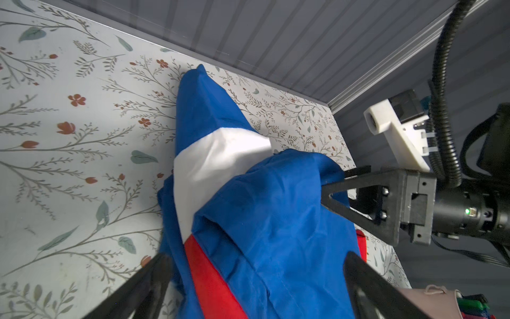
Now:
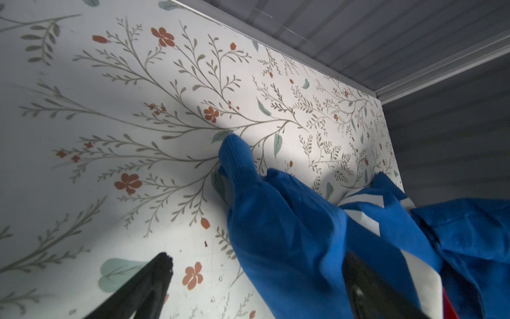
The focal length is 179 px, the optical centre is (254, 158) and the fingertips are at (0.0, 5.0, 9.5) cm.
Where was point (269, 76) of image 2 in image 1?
[227, 85]
